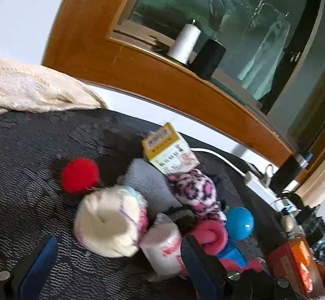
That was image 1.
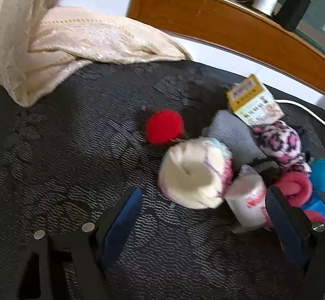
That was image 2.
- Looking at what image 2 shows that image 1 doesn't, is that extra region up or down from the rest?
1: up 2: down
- 2
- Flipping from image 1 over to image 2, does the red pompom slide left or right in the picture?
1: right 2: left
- 1
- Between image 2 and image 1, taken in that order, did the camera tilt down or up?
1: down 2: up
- 2
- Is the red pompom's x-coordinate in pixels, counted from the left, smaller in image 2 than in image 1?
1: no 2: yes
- 1
